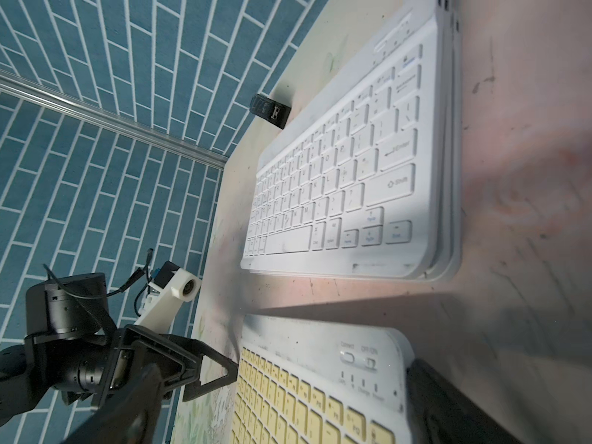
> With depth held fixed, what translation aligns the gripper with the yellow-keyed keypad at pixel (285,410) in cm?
Move 0.5 centimetres to the right and 9.5 centimetres down to align with the yellow-keyed keypad at pixel (285,410).
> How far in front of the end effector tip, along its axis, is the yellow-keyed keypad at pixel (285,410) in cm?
Estimated 4.1 centimetres.
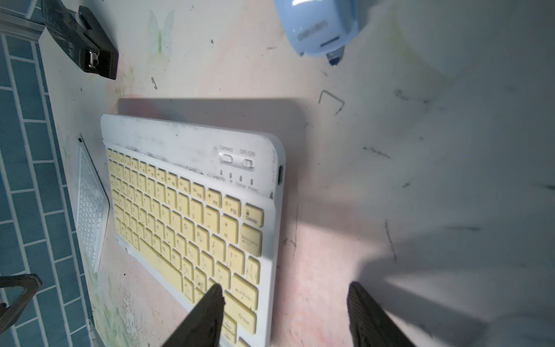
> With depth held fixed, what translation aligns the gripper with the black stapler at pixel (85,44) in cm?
Move 19.8 centimetres to the left and 11.4 centimetres up to align with the black stapler at pixel (85,44).
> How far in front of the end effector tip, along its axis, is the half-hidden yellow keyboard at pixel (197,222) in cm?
Estimated 5.0 centimetres.
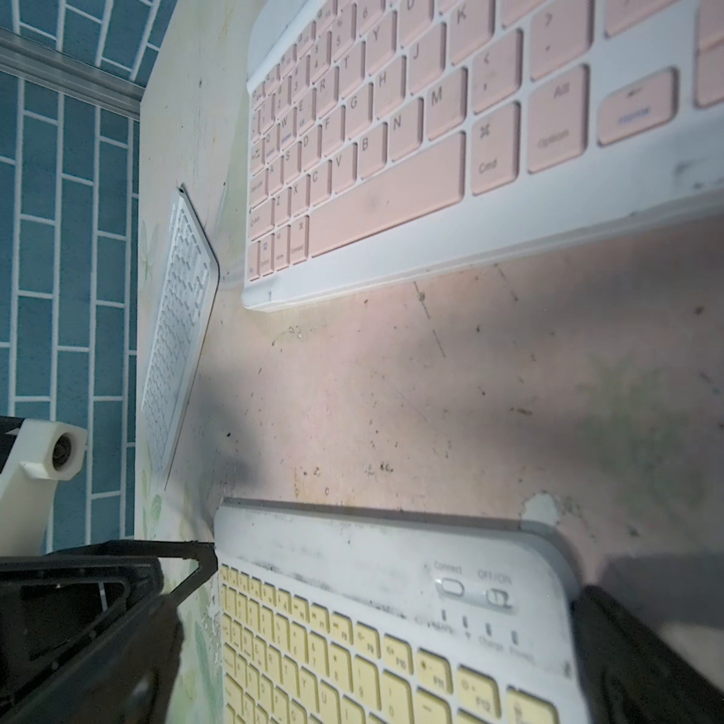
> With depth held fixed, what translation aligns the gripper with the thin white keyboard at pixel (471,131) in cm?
Move 2.9 centimetres to the right and 9.4 centimetres up to align with the thin white keyboard at pixel (471,131).
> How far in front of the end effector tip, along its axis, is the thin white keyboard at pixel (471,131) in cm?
Estimated 7.0 centimetres.
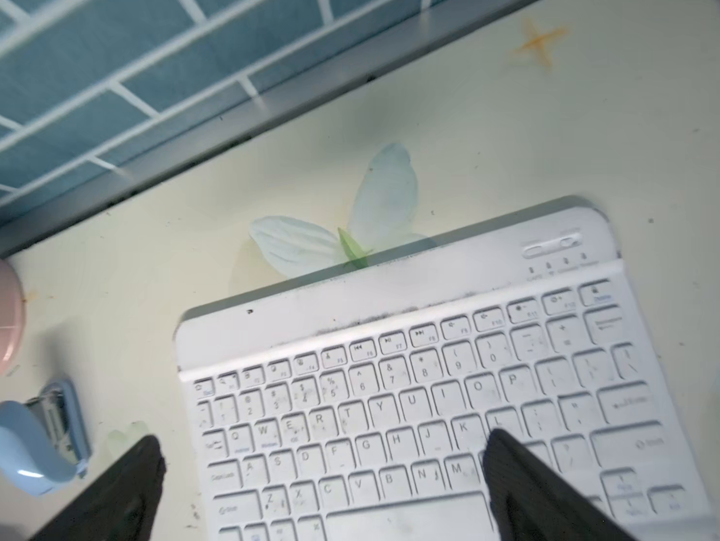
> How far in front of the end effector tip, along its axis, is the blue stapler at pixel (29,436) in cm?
Estimated 6.7 centimetres.
